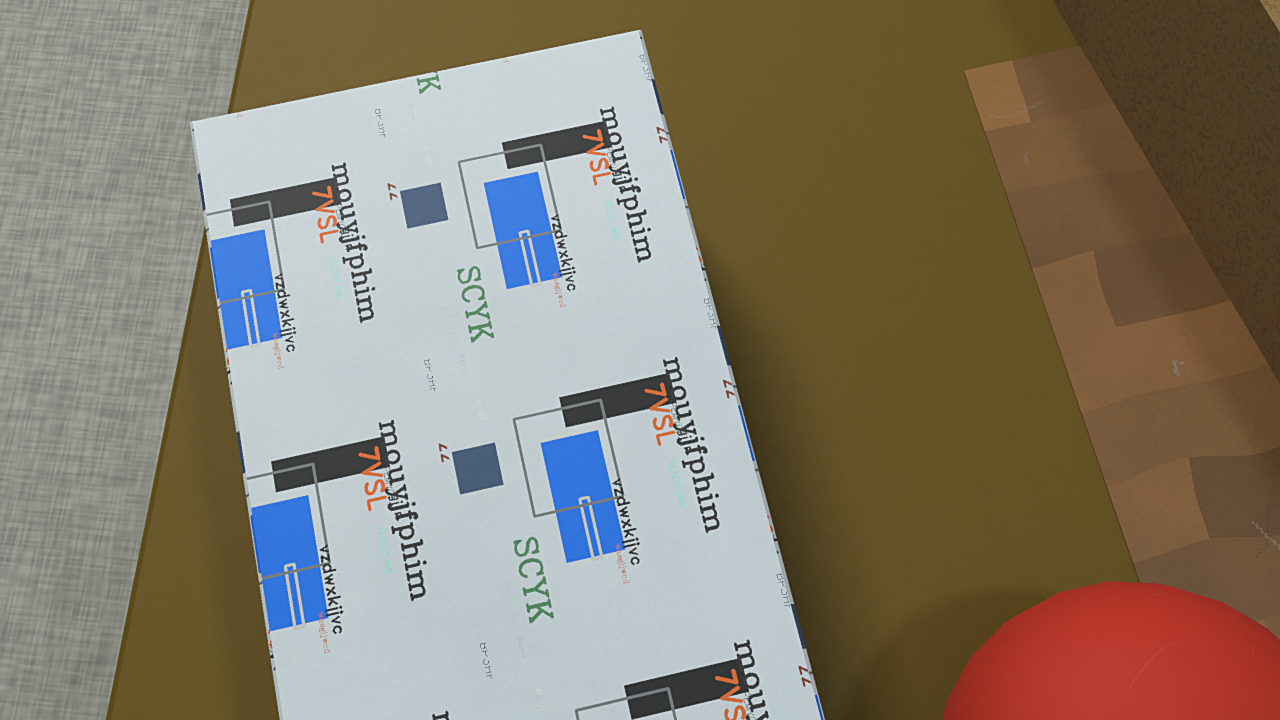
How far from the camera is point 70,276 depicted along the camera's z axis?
1.396m

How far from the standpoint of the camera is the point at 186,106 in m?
1.453

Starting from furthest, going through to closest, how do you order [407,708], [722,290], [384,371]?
[722,290], [384,371], [407,708]

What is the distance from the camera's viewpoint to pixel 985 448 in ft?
1.183

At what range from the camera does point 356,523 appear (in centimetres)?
28.7

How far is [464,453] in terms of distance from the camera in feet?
0.956

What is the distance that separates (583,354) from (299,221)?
6.7 cm

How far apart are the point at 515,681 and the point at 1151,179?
21.9 centimetres

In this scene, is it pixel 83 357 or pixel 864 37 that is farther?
pixel 83 357

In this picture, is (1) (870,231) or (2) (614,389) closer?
(2) (614,389)

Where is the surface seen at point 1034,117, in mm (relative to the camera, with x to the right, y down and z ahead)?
(105, -65, 389)

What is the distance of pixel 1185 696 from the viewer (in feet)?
0.884

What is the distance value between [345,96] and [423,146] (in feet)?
0.070

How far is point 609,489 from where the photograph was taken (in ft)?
0.949

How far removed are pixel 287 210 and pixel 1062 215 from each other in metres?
0.198

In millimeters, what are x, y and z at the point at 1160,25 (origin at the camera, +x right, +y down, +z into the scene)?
(126, -81, 354)

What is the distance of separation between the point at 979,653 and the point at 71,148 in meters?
1.326

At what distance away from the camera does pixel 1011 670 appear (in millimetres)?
287

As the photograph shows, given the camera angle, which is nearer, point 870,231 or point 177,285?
point 870,231

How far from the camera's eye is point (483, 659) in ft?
0.914

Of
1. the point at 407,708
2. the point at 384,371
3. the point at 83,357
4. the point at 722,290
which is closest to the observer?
the point at 407,708

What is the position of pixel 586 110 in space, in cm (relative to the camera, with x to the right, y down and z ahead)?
(-1.2, -5.4, 31.6)

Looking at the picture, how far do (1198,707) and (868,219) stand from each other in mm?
156
